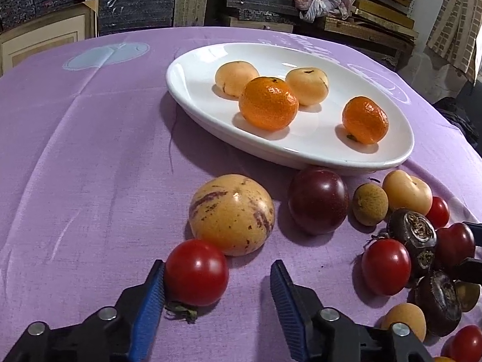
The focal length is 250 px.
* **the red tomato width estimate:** 1 inch
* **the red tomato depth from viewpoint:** 4 inches
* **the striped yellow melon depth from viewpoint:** 5 inches
